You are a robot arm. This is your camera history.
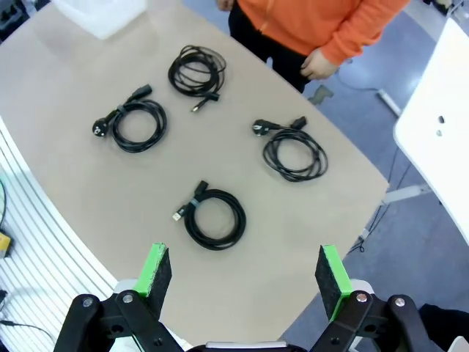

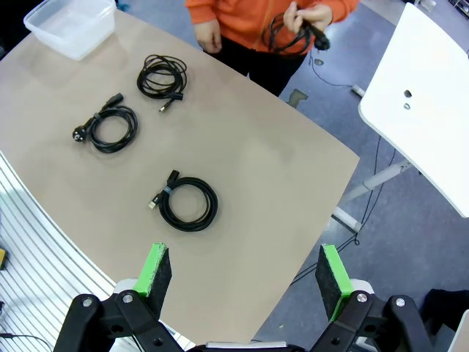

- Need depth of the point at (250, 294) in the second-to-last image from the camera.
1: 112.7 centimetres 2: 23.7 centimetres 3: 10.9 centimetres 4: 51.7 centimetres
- 4
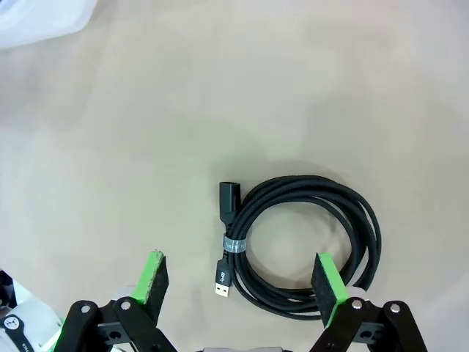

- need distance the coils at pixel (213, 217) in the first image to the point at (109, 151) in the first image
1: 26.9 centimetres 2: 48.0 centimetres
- 1
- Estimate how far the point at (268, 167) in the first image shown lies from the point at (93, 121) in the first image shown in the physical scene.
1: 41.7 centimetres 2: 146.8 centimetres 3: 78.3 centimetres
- 1
